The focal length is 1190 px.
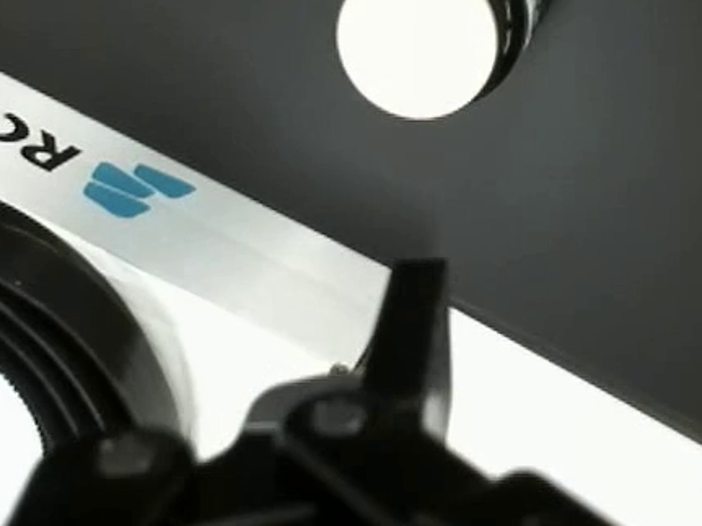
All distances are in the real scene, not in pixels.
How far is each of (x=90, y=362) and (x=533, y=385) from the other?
0.214m

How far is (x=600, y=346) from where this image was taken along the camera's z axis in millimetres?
548

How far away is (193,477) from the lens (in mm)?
113

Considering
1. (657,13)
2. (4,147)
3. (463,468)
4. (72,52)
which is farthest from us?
(72,52)

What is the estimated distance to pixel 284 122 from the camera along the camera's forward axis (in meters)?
0.544

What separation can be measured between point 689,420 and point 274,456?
467mm

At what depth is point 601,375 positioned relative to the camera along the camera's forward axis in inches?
21.82

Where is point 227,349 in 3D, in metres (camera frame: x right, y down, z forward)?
(-0.047, 0.033, 0.489)

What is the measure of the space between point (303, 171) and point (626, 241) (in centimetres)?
14.9

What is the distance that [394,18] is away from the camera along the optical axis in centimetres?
39.1

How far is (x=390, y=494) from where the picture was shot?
0.347ft

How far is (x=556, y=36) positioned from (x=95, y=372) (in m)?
0.225

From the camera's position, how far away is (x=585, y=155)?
0.513 metres

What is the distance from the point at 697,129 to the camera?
0.495 metres

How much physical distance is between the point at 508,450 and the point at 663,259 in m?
0.125

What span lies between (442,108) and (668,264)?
0.577ft

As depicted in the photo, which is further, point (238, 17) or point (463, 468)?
point (238, 17)

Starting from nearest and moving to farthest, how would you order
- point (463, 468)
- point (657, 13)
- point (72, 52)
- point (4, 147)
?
point (463, 468)
point (657, 13)
point (4, 147)
point (72, 52)

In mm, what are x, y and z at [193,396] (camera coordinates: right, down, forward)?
(-60, 52, 497)

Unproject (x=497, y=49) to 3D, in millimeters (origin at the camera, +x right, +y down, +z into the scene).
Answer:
(48, -70, 386)

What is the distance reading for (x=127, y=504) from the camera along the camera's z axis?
0.353 feet

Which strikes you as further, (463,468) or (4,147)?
(4,147)

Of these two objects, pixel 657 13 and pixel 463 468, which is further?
pixel 657 13
